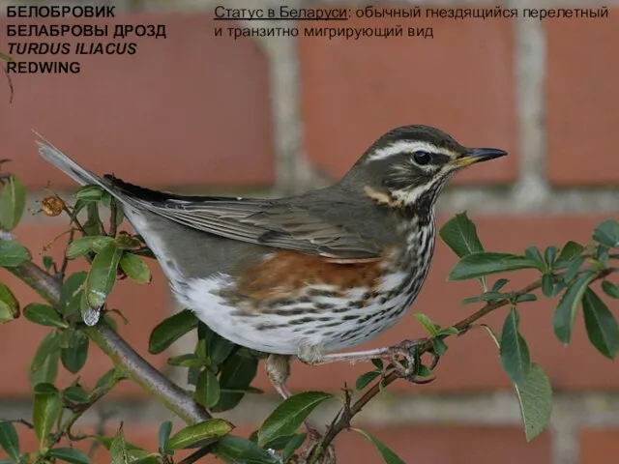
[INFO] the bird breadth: 7 cm
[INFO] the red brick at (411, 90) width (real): 11 cm
